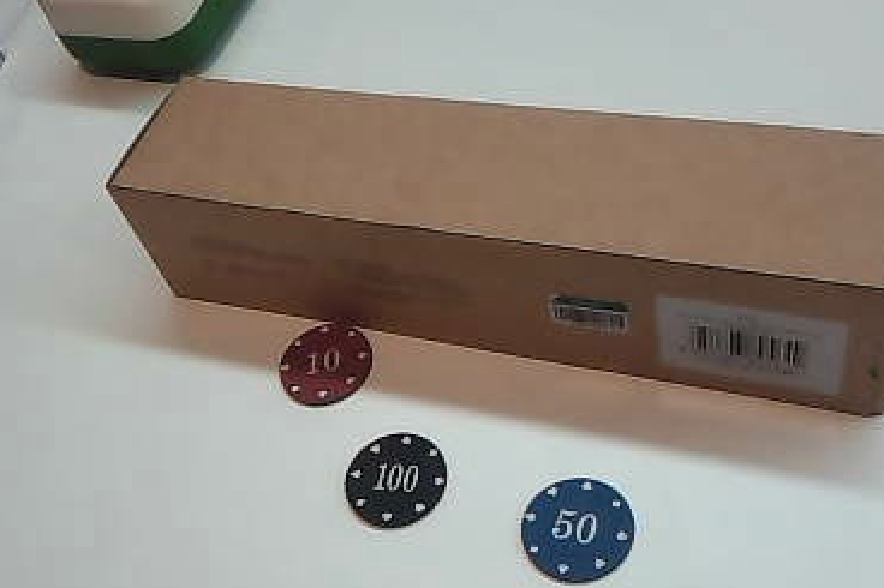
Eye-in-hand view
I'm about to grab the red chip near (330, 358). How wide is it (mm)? 38 millimeters.
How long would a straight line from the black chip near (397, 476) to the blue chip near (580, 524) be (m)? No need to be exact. 0.07 meters.
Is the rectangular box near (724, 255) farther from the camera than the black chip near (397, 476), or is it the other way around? The black chip.
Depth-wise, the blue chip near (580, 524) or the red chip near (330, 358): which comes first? The blue chip.
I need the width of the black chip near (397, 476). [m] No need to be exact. 0.04 meters.
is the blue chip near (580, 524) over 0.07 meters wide No.
